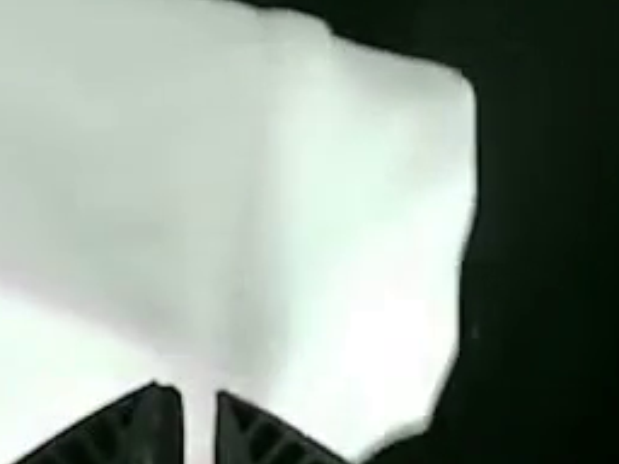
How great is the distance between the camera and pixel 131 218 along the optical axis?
0.499 feet

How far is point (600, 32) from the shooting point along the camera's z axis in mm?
160

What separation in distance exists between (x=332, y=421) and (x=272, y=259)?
0.03m

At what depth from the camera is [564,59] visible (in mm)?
160

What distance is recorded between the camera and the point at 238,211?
0.15 metres

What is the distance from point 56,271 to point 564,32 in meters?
0.08

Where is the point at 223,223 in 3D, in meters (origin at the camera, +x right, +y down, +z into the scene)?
(-0.012, -0.001, 0.153)

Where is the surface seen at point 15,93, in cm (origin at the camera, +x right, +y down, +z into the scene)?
(-4.0, -1.9, 14.8)

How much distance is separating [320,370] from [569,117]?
0.05 meters

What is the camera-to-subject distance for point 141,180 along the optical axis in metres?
0.15

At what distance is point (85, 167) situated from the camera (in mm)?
150

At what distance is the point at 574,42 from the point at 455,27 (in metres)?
0.02

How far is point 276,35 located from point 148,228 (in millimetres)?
32

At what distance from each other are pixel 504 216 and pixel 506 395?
2.9 centimetres

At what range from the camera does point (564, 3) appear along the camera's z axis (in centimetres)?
15.8

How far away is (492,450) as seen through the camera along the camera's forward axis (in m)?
0.17

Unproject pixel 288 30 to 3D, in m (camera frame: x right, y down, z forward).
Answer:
(-0.003, -0.028, 0.153)

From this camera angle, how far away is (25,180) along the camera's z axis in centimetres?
14.9
